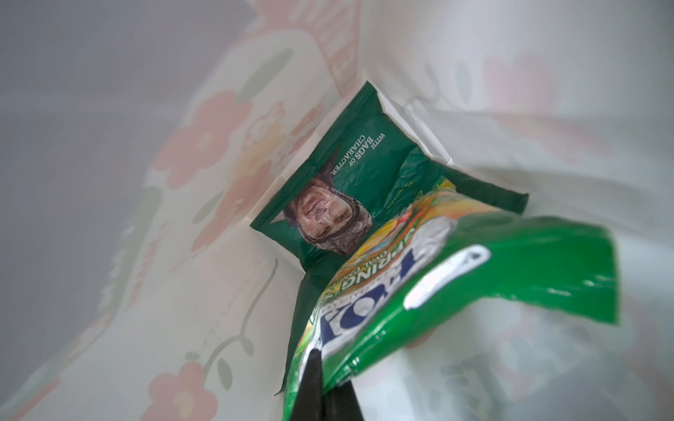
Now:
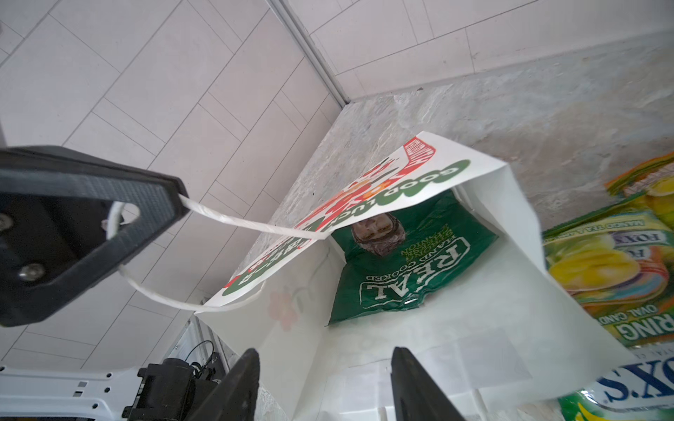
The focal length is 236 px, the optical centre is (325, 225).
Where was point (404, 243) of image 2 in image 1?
[372, 229]
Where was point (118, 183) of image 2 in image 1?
moved
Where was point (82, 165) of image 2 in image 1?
moved
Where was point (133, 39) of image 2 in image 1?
out of view
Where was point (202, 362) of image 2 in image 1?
out of view
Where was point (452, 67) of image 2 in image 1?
out of view
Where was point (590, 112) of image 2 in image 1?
out of view
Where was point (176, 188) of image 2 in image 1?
moved
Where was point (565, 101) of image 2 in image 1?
out of view
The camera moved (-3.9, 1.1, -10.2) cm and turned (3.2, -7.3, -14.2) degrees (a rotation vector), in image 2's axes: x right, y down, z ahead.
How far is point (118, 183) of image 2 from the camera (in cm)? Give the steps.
In image 1: it moved, so can't triangulate
Estimated depth ≈ 9.1 cm
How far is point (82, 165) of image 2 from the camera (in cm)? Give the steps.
In image 1: it moved, so can't triangulate
Estimated depth ≈ 9.0 cm
